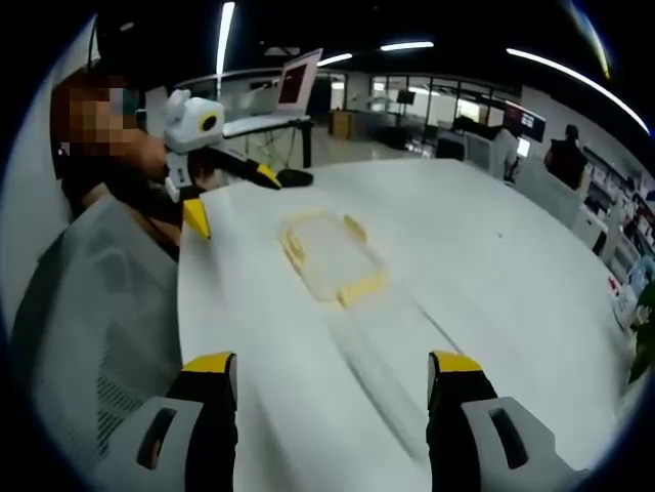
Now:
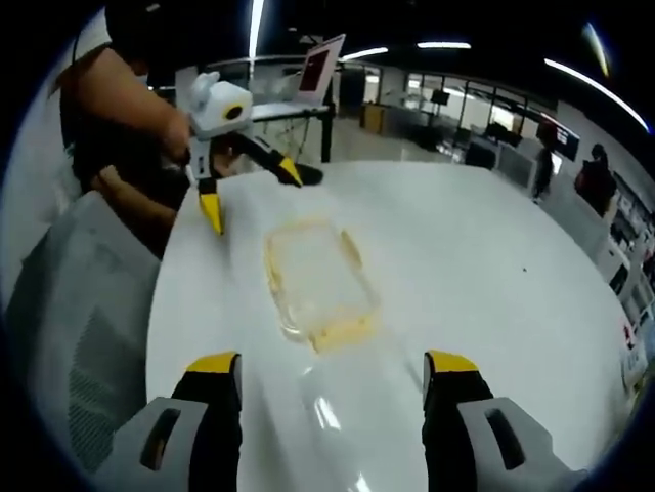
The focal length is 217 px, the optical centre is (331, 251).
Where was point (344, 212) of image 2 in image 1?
[339, 204]
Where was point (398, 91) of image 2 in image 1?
[364, 95]
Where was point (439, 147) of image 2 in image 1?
[408, 145]
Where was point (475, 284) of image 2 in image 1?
[459, 248]
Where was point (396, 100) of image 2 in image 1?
[363, 105]
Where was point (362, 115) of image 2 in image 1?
[330, 122]
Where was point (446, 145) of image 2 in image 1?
[415, 142]
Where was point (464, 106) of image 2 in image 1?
[429, 103]
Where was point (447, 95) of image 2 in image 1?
[413, 94]
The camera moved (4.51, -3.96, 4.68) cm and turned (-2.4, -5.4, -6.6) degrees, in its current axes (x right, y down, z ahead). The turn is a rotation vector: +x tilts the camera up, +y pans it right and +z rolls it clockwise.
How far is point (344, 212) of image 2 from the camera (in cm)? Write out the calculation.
Match in image 1: (339, 204)
Lens distortion: small
Corrected for the turn = (339, 204) rotated by (2.4, 5.4, 6.6) degrees = (366, 196)
Shift in x = 366 - 344 = 22 px
Pixels from centre = 366 - 331 = 35 px
Depth = (focal length · move right - pixels from centre · move ahead) / shift = (217 · 4.51 - 35 · 4.68) / 22 = (978.67 - 163.8) / 22 = 814.87 / 22 = 37.0 cm
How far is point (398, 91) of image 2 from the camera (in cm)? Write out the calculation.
Match in image 1: (364, 95)
Lens distortion: too large to triangulate
Depth ≈ 371.8 cm
